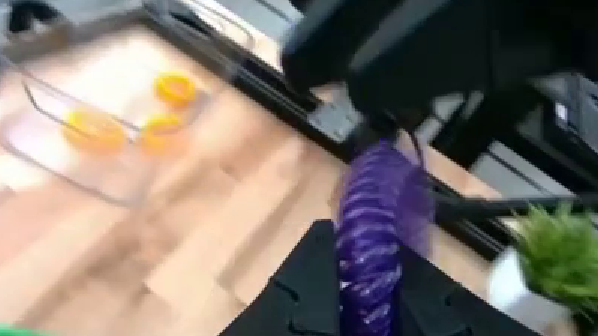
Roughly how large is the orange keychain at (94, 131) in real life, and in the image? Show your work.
True size ≈ 6.1 cm
Opposite edges: (66, 122), (124, 142)
Size in the image = √((124 - 66)² + (142 - 122)²) = 61 px
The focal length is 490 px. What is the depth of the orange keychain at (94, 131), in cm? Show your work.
Depth = focal length × true size / size in the image = 490 × 6.1 / 61 = 49.0 cm
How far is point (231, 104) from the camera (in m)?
0.648
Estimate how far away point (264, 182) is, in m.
0.567
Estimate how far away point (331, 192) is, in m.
0.605
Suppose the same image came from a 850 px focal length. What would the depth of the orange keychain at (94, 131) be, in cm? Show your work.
Depth = focal length × true size / size in the image = 850 × 6.1 / 61 = 85.0 cm
